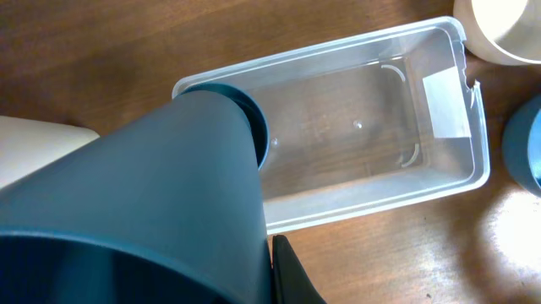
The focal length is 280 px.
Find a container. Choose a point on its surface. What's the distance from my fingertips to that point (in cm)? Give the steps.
Where the fingertips would meet: pixel (268, 249), depth ≈ 9.5 cm
Container: pixel (371, 127), depth ≈ 38.8 cm
Forward = object depth - fingertip depth = 38.8 - 9.5 = 29.3 cm
Right of the fingertips ≈ 14.2 cm
Down from the fingertips ≈ -7.0 cm
Straight-line distance = sqrt(forward^2 + right^2 + down^2) = sqrt(29.3^2 + 14.2^2 + (-7.0)^2) = 33.3 cm
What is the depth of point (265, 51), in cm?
38.7
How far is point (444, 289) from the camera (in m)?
0.398
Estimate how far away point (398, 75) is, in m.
0.383
